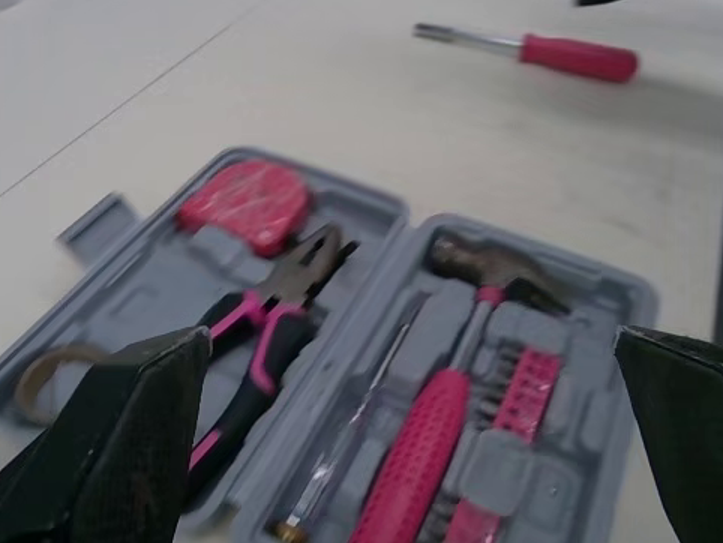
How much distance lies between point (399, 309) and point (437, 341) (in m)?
0.024

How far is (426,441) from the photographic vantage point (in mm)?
224

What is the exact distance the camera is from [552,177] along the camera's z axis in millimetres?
369

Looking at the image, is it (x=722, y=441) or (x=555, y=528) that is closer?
(x=722, y=441)

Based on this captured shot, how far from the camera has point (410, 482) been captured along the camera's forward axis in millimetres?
214

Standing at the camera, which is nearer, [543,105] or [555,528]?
[555,528]

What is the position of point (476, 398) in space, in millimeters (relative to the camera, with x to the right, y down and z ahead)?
(49, 54, 250)

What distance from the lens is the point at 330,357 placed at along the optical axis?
24.7 centimetres

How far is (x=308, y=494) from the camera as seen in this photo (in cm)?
21.4

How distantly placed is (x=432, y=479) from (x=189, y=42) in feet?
1.337

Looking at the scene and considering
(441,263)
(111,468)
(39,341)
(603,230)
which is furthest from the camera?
(603,230)

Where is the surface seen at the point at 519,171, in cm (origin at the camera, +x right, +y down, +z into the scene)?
(10.0, -6.2, 37.2)

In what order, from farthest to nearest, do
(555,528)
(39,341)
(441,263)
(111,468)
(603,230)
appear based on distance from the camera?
1. (603,230)
2. (441,263)
3. (39,341)
4. (555,528)
5. (111,468)

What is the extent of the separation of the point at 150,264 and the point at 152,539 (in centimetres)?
24.4

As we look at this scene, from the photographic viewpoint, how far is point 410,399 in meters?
0.246

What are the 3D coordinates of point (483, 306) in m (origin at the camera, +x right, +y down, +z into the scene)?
(0.056, 0.016, 0.271)

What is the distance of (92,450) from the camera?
0.061 metres

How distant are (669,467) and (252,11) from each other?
0.524m

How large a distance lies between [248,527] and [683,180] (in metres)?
0.328

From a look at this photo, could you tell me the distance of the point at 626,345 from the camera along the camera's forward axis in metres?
0.100

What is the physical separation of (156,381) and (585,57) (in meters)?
0.449

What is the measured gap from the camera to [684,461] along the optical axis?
79mm

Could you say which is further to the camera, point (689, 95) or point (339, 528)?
point (689, 95)
